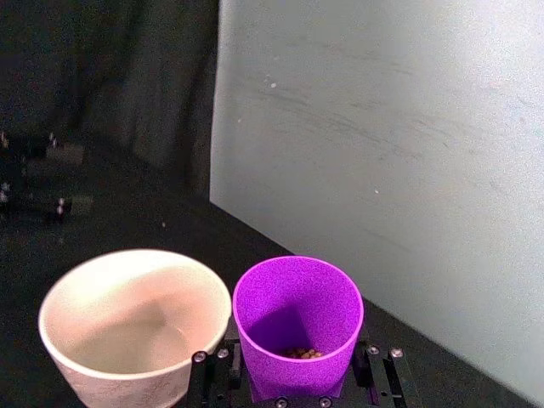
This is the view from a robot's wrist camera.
[INFO] lens-to-mung beans @ 302,352 distance (centimeters): 16.8
[INFO] camera depth of the spot at pixel 416,300 (centimeters): 71.5
[INFO] the spot at pixel 53,220 z distance from camera (centimeters): 31.4
